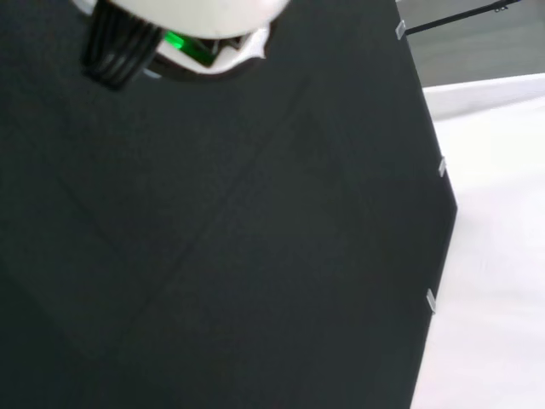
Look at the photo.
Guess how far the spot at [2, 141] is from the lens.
approx. 29.4 centimeters
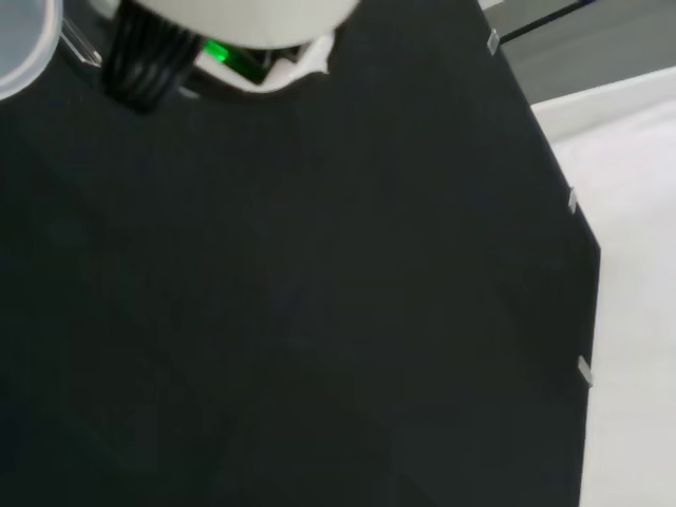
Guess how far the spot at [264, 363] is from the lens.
approx. 41.1 centimeters
